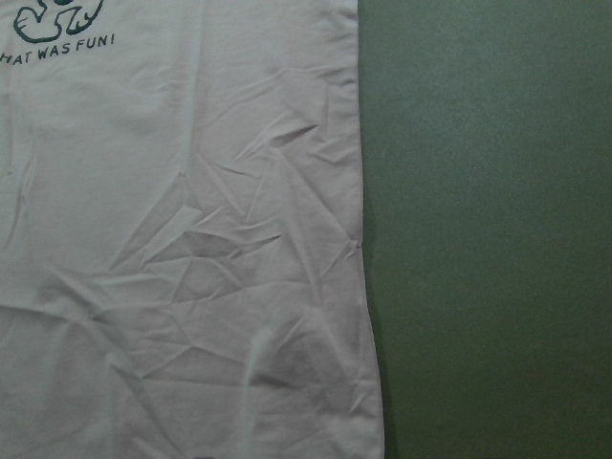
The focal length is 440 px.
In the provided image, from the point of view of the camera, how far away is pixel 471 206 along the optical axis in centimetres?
23.5

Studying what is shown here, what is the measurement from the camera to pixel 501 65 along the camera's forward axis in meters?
0.259

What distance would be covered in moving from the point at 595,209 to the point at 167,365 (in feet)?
0.776

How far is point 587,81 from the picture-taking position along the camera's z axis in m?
0.244

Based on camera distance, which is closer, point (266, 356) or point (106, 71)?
point (266, 356)

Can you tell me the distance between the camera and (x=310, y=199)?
0.840 ft

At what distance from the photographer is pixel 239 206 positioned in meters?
0.265

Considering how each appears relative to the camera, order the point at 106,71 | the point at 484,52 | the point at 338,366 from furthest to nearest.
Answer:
the point at 106,71 > the point at 484,52 > the point at 338,366

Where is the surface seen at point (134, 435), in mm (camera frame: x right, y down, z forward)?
(-91, 109, 233)

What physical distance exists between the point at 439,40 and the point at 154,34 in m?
0.205

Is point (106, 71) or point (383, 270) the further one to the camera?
point (106, 71)

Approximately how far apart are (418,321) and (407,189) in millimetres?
73

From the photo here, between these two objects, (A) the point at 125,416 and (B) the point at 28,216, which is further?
(B) the point at 28,216

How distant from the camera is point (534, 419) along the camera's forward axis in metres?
0.196

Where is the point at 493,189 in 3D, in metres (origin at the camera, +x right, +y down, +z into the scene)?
(0.099, -0.020, 0.235)

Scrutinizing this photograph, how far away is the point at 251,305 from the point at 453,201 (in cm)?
12.3

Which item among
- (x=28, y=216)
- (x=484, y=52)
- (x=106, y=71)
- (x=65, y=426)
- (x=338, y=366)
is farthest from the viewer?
(x=106, y=71)

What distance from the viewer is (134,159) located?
294mm

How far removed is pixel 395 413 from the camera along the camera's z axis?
20.9cm

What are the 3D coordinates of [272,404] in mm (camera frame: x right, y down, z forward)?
(-18, 88, 222)

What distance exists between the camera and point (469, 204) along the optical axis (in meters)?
0.235

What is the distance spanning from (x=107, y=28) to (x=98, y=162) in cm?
11.9

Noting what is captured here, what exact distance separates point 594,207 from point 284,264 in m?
0.161
